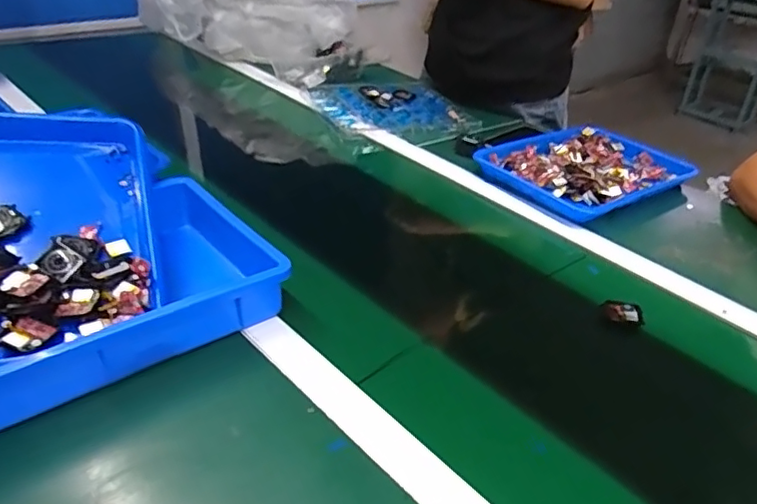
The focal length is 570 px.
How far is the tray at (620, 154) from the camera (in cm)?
91.6
